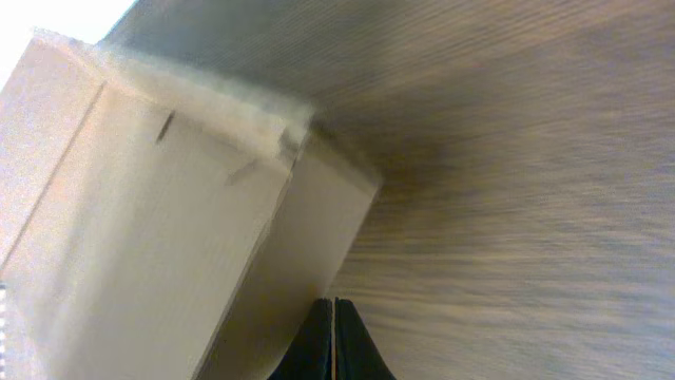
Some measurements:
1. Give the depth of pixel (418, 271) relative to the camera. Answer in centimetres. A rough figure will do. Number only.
15
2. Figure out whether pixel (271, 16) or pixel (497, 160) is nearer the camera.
pixel (497, 160)
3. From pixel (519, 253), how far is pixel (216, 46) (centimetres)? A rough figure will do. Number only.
21
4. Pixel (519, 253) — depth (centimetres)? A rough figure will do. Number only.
12
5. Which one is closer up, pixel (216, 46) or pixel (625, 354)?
pixel (625, 354)
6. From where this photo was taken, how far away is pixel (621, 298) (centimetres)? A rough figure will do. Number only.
11
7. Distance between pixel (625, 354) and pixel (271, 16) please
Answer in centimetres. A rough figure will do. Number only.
21
